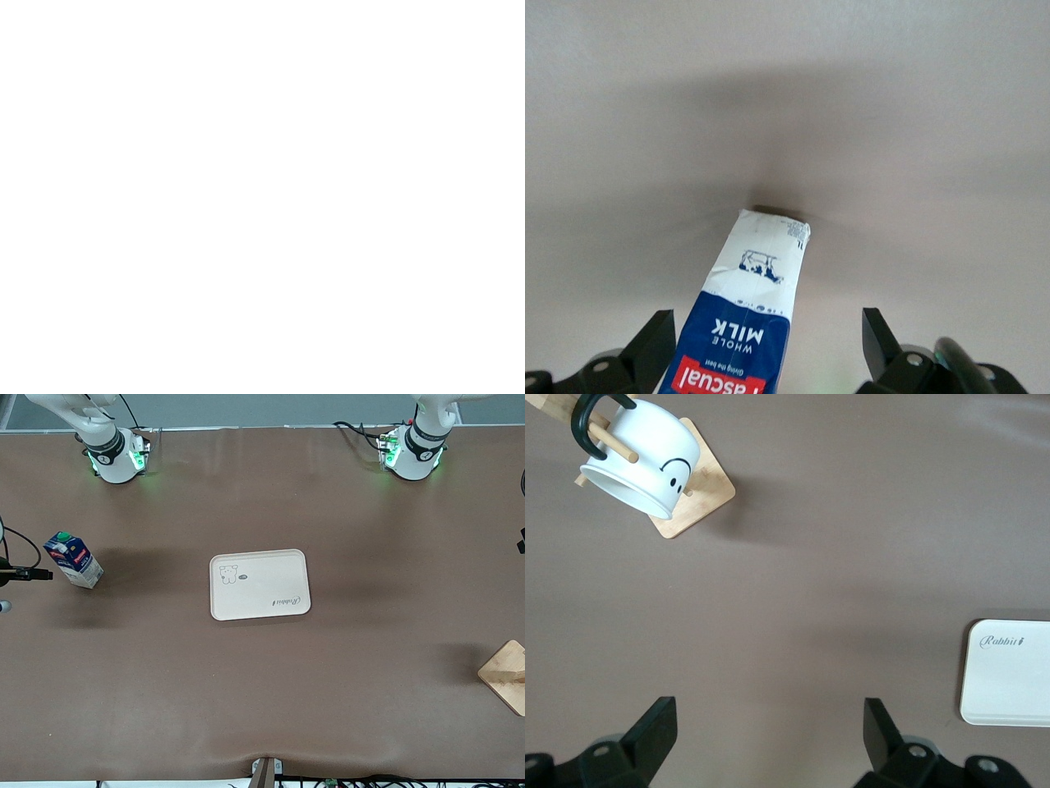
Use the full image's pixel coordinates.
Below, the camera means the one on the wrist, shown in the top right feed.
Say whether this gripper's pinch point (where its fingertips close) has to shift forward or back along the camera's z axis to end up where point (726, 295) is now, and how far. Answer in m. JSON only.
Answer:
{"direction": "forward", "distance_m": 0.038}

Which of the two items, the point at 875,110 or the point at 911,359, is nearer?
the point at 911,359

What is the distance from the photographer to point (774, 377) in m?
0.164

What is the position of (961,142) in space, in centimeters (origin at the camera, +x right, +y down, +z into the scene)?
(15.5, -5.0, 28.5)

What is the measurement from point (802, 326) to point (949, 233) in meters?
0.212

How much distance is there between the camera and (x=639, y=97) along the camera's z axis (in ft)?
0.961

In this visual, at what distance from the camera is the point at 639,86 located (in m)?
0.288

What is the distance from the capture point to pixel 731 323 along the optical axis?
183 mm

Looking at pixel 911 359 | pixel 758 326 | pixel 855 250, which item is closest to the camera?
pixel 911 359

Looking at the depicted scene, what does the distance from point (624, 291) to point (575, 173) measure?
0.535 feet

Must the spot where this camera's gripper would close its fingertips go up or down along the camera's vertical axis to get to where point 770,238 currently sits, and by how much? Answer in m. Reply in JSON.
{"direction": "up", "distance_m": 0.026}

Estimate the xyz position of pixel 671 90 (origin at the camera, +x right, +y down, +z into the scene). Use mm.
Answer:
(-108, -98, 288)

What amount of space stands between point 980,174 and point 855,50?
164mm

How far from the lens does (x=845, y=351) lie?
1.376 feet

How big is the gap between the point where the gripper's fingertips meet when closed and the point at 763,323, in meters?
0.026

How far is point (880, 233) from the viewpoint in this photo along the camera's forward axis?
1.095 feet

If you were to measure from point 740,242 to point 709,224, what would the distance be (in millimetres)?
99

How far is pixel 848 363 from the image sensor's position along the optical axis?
0.430 metres

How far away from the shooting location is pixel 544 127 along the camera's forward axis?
0.315m

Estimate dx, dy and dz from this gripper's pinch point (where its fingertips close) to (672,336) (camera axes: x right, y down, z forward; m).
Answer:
(-0.044, 0.005, -0.017)

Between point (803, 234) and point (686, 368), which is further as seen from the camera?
point (803, 234)

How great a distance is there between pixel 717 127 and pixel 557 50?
0.156 m

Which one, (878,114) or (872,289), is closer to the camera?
(878,114)

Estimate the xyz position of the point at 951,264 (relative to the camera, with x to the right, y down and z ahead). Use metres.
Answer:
(0.176, 0.072, 0.344)

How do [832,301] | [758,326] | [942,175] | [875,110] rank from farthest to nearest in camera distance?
[832,301], [942,175], [875,110], [758,326]

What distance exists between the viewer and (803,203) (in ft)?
1.071

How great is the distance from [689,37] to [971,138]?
26.1cm
